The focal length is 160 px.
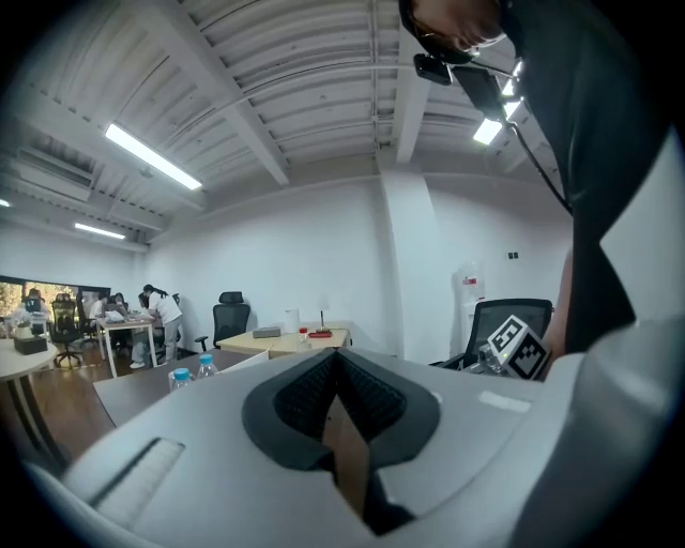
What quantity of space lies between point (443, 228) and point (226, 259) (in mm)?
2972

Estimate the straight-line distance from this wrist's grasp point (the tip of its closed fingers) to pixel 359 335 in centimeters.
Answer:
185.2

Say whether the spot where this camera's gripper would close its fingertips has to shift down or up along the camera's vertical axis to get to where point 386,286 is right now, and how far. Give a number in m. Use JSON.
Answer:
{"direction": "down", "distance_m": 0.130}

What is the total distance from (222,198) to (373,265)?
8.532 ft

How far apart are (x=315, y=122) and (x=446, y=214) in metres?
1.878

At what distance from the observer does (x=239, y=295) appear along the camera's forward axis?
1.950 meters

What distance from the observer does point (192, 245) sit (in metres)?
2.266

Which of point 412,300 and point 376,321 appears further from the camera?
point 376,321

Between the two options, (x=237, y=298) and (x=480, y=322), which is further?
(x=237, y=298)

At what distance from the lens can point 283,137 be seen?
5.093 ft

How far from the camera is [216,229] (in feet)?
7.253

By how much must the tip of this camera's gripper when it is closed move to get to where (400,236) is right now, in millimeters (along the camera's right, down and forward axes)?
(672, -423, 1530)

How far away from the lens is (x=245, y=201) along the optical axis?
84.04 inches

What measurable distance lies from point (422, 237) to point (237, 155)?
2502mm

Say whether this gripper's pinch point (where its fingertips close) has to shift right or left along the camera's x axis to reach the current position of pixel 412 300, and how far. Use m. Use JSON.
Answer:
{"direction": "right", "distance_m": 0.768}

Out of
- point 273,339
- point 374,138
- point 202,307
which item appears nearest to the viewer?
point 273,339

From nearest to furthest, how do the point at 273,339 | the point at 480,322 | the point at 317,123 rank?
the point at 480,322, the point at 273,339, the point at 317,123

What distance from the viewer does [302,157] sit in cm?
194.6

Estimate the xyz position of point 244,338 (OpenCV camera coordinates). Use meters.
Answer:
(-0.769, 0.570, 1.183)

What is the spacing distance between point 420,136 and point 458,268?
67.55 inches

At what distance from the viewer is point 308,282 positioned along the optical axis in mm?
1937

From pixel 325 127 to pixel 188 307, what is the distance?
3.398 meters

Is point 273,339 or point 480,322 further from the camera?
point 273,339

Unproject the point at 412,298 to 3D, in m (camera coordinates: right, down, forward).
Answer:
(0.776, 0.284, 1.561)

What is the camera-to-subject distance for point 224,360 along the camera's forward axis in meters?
0.689

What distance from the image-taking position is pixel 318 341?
3.595 feet

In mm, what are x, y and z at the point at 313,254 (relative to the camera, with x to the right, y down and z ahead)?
(-294, -200, 1961)
